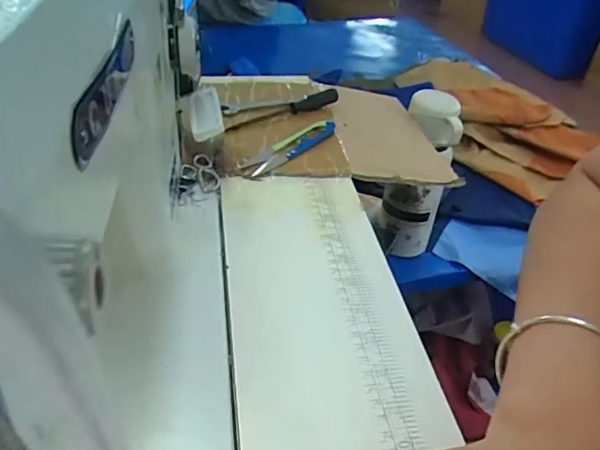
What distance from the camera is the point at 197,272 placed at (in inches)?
14.41

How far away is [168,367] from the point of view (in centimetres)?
30.6

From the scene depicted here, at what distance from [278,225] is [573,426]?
0.253m

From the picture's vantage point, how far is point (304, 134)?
0.517m

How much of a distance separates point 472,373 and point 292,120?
79.1cm

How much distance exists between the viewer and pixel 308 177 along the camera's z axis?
1.552 ft

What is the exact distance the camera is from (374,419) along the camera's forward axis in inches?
11.37

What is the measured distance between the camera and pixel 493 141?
37.95 inches

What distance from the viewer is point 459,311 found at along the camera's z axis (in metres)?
1.085

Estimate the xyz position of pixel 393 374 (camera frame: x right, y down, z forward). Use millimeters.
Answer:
(56, 90, 310)

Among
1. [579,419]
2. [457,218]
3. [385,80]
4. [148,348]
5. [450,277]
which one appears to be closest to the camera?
[579,419]

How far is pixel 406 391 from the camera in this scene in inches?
11.81

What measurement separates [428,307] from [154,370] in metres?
0.855

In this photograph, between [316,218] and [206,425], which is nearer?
[206,425]

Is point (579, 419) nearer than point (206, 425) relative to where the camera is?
Yes

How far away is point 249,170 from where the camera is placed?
47.0 cm

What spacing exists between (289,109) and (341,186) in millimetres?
130

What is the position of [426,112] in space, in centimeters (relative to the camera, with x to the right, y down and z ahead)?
(15.3, -13.6, 62.4)

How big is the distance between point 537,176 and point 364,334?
72.3cm

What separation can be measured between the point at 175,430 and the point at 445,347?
89.8 cm

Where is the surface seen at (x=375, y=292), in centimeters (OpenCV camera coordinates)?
(5.2, 4.7, 35.9)

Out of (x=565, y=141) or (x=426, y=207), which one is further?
(x=565, y=141)

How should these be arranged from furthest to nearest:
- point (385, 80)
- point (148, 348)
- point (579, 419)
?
point (385, 80)
point (148, 348)
point (579, 419)
